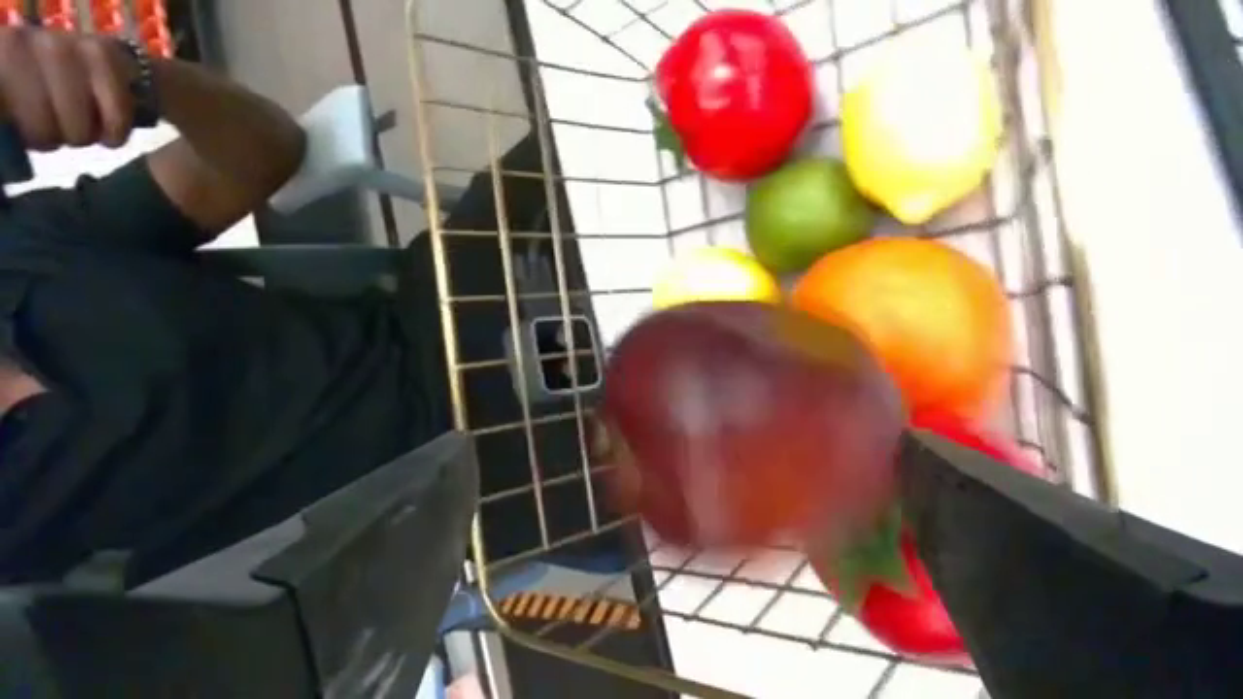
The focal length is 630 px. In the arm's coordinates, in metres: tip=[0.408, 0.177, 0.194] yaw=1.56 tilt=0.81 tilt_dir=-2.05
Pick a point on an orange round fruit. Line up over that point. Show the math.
Orange round fruit: at (900, 290)
Going straight down, the gripper lands at: (925, 407)
Gap right in the picture ≈ -0.008 m
Gap up in the picture ≈ 0.037 m
Picture right, in the arm's axes = (cos(yaw), sin(yaw)) = (cos(1.56), sin(1.56)) = (0.011, 1.000)
Picture up, in the arm's axes = (-sin(yaw), cos(yaw)) = (-1.000, 0.011)
Move = gap right * picture right + gap up * picture up = -0.008 * (0.011, 1.000) + 0.037 * (-1.000, 0.011) = (-0.037, -0.008) m
Target = tip + move = (0.408, 0.177) + (-0.037, -0.008) = (0.371, 0.169) m
Distance to move = sqrt((-0.037)^2 + (-0.008)^2) = 0.038 m
Already lined up (within 0.02 m)? 0.038 >= 0.02, so no
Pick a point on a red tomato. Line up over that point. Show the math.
Red tomato: at (735, 90)
Going straight down, the gripper lands at: (925, 407)
Gap right in the picture ≈ -0.071 m
Gap up in the picture ≈ 0.116 m
Picture right, in the arm's axes = (cos(yaw), sin(yaw)) = (cos(1.56), sin(1.56)) = (0.011, 1.000)
Picture up, in the arm's axes = (-sin(yaw), cos(yaw)) = (-1.000, 0.011)
Move = gap right * picture right + gap up * picture up = -0.071 * (0.011, 1.000) + 0.116 * (-1.000, 0.011) = (-0.117, -0.070) m
Target = tip + move = (0.408, 0.177) + (-0.117, -0.070) = (0.291, 0.107) m
Distance to move = sqrt((-0.117)^2 + (-0.070)^2) = 0.136 m
Already lined up (within 0.02 m)? 0.136 >= 0.02, so no
